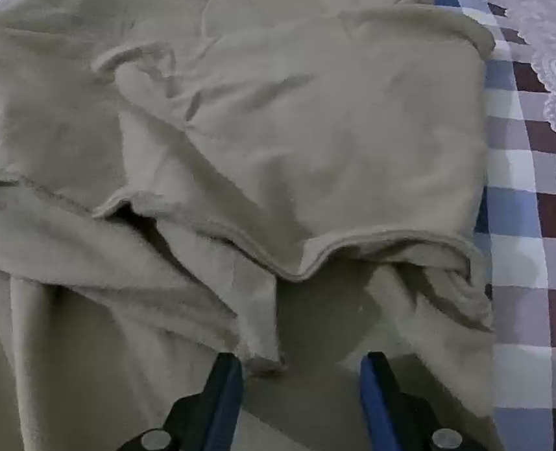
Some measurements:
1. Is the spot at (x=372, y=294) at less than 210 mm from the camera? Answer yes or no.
yes
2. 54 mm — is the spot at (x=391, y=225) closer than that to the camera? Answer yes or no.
no
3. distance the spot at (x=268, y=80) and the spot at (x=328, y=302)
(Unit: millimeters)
125
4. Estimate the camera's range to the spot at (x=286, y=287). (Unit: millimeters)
138
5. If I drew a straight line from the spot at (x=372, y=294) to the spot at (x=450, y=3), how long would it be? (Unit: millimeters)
242
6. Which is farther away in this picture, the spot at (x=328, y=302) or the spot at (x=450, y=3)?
spot at (x=450, y=3)
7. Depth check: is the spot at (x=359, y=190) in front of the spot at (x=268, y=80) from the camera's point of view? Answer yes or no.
yes
